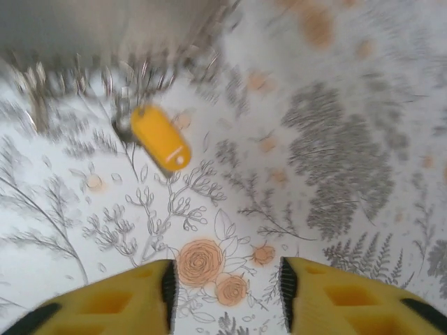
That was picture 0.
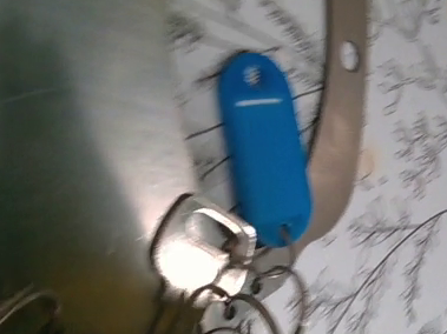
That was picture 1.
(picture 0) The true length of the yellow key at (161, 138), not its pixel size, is 5.0 centimetres.
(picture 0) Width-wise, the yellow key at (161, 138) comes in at 2.4 centimetres.
